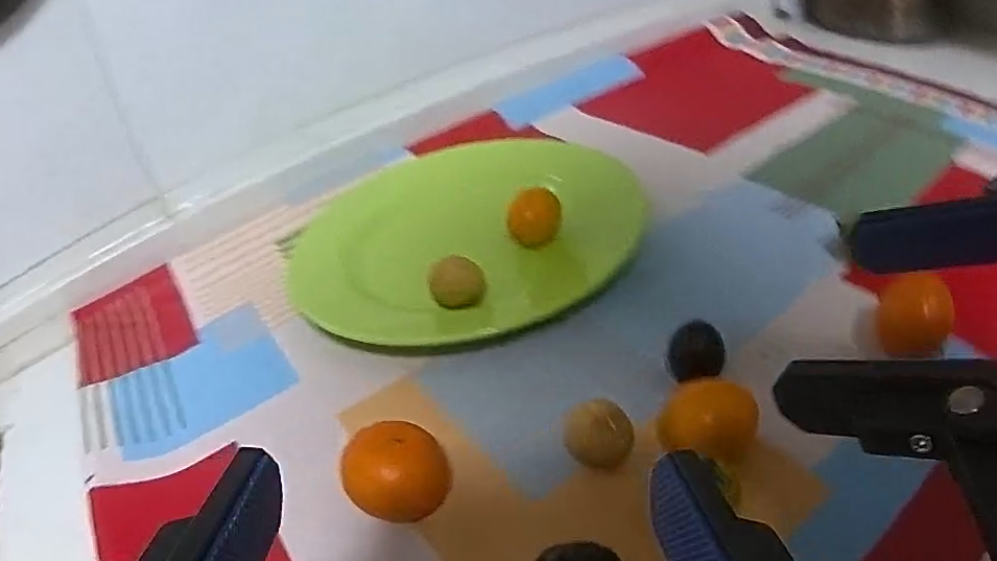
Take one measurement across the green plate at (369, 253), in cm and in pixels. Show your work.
Physical span ≈ 21.4 cm
Edges: (286, 290), (648, 200)
Span in the image = √((648 − 286)² + (290 − 200)²) = 373 px
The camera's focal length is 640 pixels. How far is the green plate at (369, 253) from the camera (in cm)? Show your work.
Depth = focal length × physical span / span in the image = 640 × 21.4 / 373 = 36.7 cm
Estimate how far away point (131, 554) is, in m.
0.234
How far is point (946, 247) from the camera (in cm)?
13.5
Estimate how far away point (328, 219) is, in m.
0.424
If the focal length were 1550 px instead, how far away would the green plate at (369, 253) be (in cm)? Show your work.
Depth = focal length × physical span / span in the image = 1550 × 21.4 / 373 = 88.9 cm
